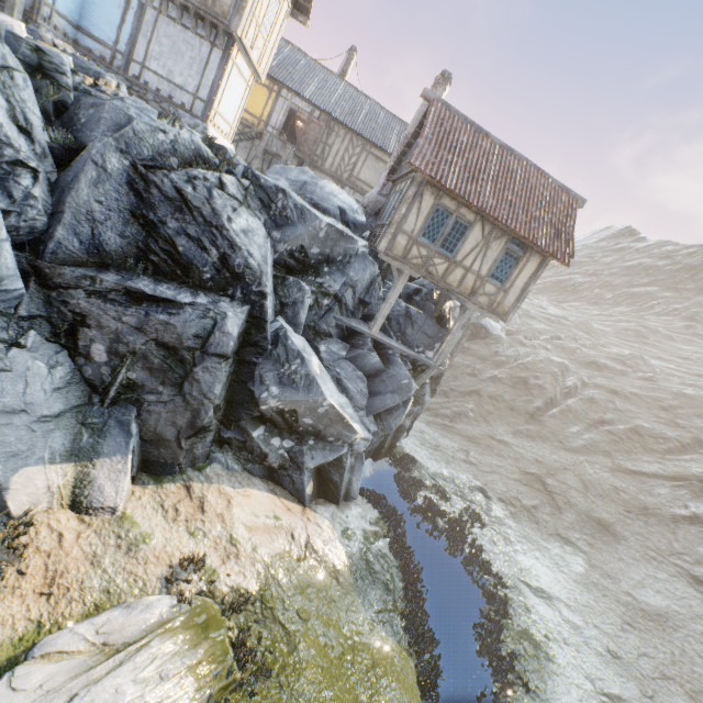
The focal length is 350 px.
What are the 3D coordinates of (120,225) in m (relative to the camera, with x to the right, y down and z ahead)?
(-5.24, -2.85, 7.96)

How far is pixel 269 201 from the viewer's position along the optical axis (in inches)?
416

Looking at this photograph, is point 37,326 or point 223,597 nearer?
point 37,326

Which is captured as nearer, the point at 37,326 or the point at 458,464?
the point at 37,326

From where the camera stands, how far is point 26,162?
654 centimetres

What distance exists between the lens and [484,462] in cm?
2395

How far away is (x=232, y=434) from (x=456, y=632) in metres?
10.0

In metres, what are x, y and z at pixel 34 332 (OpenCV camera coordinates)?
(-6.31, -0.38, 7.00)

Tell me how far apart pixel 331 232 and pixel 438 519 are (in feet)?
47.2

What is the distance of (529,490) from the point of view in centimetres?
2214

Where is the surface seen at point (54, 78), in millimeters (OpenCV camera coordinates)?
(-6455, -5930, 7637)

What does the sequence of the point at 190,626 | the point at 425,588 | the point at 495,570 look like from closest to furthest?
1. the point at 190,626
2. the point at 425,588
3. the point at 495,570

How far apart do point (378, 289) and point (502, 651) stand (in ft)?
47.3

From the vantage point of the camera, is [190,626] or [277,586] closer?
[190,626]

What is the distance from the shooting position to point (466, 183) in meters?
12.9

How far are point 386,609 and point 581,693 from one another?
728cm

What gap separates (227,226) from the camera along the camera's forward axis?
9156mm

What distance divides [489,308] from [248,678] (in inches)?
533

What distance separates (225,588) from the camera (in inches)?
308

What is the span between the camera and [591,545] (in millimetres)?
19453

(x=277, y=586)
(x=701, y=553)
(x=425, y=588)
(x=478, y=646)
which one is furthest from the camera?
(x=701, y=553)

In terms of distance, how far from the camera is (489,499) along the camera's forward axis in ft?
66.9

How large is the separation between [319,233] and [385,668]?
12454 millimetres
